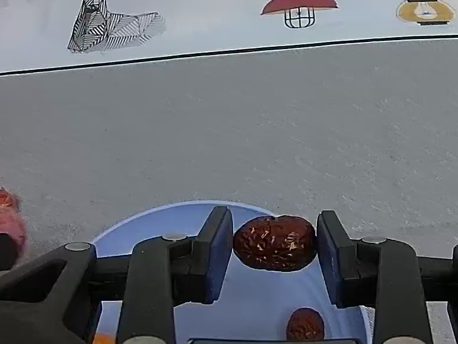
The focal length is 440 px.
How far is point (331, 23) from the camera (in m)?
0.458
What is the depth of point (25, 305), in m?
0.062
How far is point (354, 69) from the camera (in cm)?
40.6
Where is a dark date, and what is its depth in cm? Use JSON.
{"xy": [275, 243], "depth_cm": 12.9}
